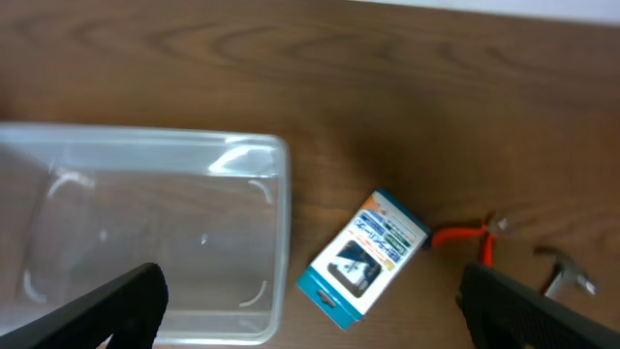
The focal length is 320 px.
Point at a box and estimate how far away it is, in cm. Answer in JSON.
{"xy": [347, 276], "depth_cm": 34.3}
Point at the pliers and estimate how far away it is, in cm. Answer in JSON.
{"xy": [496, 224], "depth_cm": 38.5}
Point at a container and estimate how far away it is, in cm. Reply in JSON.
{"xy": [123, 197], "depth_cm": 38.3}
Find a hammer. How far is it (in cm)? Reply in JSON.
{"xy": [569, 272], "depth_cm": 36.4}
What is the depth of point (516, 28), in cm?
47.6
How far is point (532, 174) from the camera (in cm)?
40.7
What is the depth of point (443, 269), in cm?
36.9
